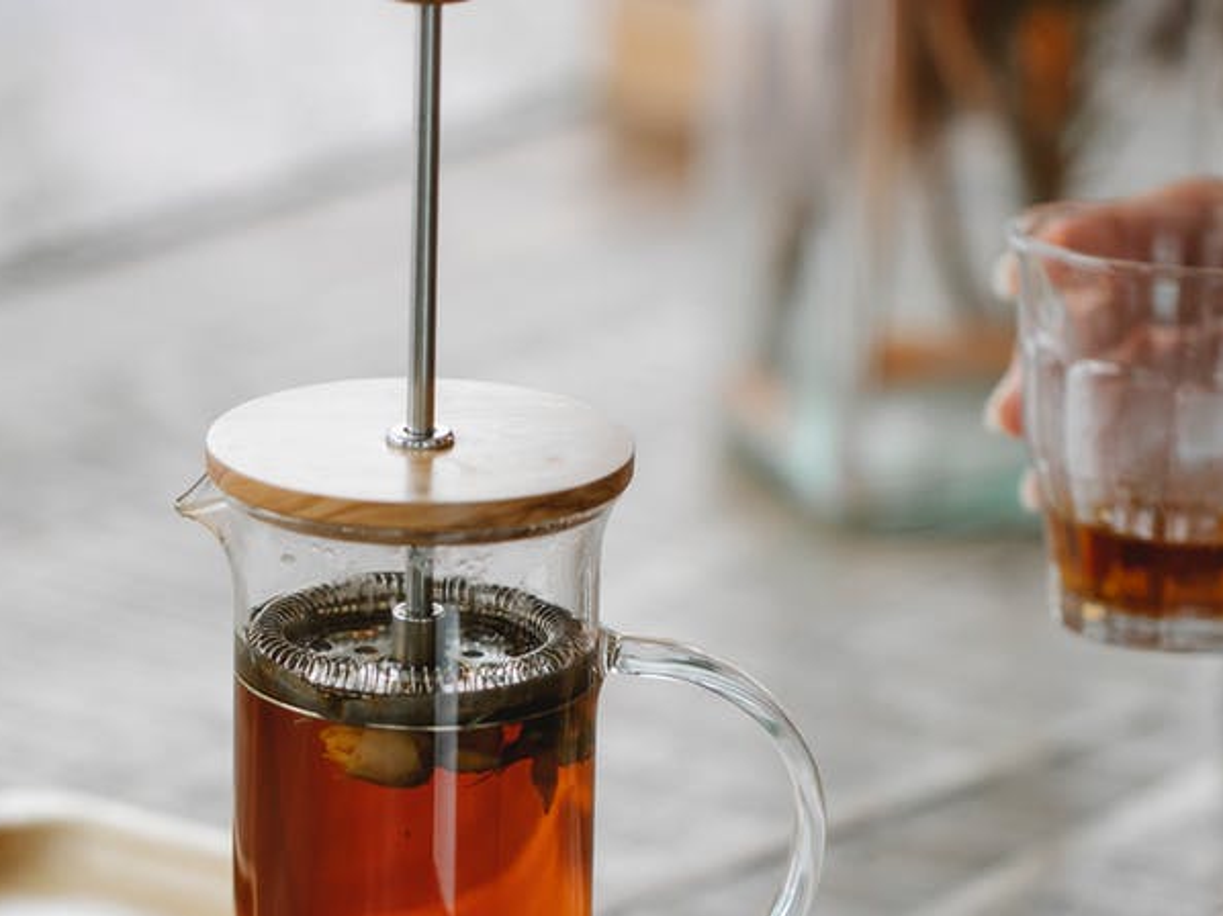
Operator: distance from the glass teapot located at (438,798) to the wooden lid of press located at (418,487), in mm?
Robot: 66 mm
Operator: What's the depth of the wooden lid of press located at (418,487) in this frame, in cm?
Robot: 87.7 cm
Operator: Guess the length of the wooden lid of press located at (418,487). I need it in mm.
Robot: 83 mm
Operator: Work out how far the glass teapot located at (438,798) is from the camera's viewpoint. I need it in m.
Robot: 0.902 m
